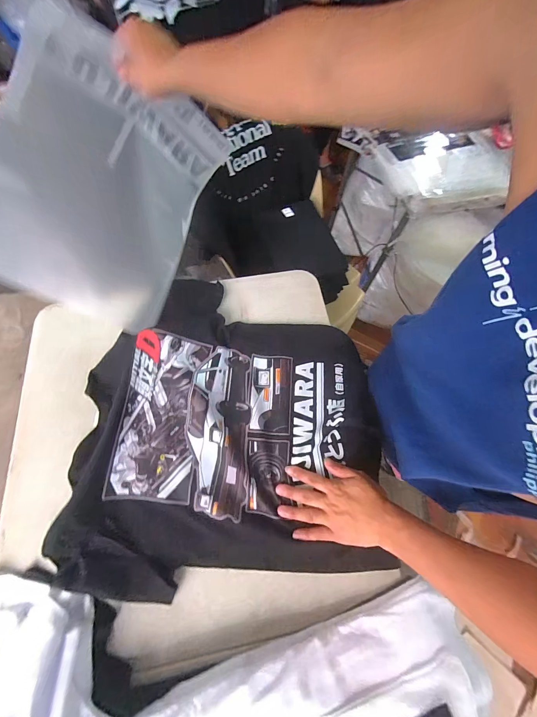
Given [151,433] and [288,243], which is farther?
[288,243]

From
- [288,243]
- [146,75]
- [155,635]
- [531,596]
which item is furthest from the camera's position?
[288,243]

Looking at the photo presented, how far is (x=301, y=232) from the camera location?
88.8cm

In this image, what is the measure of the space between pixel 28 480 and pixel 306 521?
0.470m

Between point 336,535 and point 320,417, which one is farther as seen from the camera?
point 320,417

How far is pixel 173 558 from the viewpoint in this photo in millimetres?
467

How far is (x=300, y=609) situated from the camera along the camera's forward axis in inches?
18.10

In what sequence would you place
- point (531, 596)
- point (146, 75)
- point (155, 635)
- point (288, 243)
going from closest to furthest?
point (531, 596) < point (146, 75) < point (155, 635) < point (288, 243)

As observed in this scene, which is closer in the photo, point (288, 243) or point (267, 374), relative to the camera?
point (267, 374)

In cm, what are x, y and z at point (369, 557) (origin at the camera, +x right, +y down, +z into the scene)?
(15.2, 29.1, 46.1)

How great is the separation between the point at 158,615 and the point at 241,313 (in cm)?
50.2

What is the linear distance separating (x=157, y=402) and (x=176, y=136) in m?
0.470

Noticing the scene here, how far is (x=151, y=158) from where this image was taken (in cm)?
47.3

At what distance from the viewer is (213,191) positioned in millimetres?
780

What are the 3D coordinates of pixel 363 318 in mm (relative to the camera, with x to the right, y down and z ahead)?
(473, -215, 1412)

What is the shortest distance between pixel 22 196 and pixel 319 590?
73.6 cm

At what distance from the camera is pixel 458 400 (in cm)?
29.8

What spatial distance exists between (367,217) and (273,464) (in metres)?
1.353

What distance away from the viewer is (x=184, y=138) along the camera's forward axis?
0.478m

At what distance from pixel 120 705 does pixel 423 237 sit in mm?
1514

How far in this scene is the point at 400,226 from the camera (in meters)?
0.905

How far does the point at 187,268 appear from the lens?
158.5 centimetres

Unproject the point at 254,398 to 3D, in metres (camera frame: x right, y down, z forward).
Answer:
(-0.026, 0.068, 0.545)
